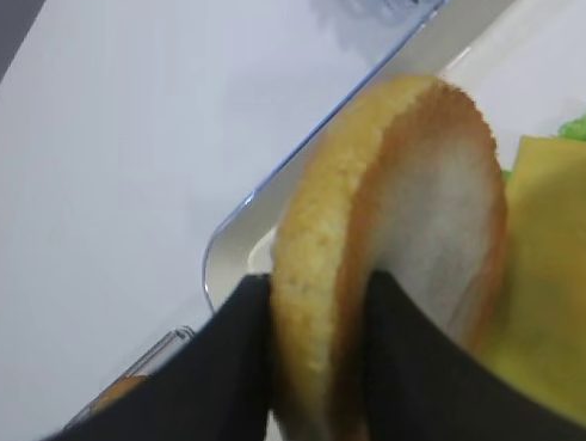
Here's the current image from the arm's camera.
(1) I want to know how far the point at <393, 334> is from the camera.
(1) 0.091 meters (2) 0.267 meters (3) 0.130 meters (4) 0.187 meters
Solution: (1) 0.091 meters
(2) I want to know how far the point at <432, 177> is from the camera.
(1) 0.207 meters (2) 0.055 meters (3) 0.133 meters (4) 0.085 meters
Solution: (3) 0.133 meters
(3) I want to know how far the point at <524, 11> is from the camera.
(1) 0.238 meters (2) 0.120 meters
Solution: (1) 0.238 meters
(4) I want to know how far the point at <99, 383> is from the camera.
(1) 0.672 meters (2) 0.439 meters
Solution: (2) 0.439 meters
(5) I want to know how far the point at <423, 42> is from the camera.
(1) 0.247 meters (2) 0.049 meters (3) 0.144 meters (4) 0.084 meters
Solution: (1) 0.247 meters
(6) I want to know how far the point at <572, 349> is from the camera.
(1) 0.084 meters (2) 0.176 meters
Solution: (2) 0.176 meters
